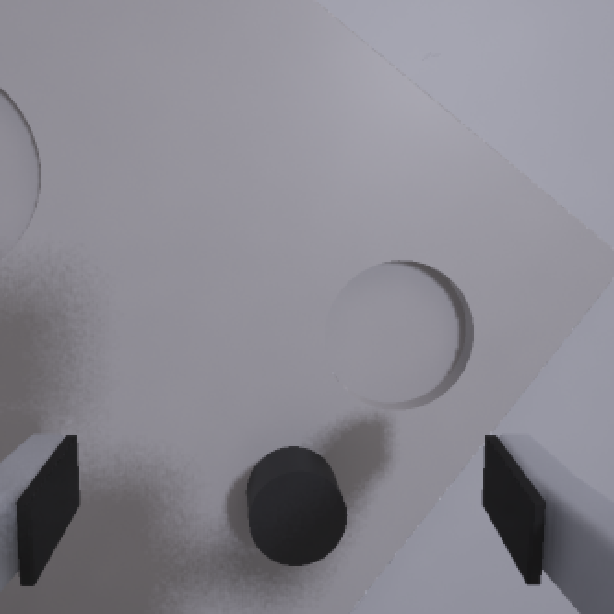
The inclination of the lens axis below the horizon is 78°.
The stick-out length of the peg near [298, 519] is 0.016 meters.
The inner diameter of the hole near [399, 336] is 0.039 meters.
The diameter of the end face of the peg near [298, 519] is 0.024 meters.
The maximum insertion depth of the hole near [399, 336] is 0.006 meters.
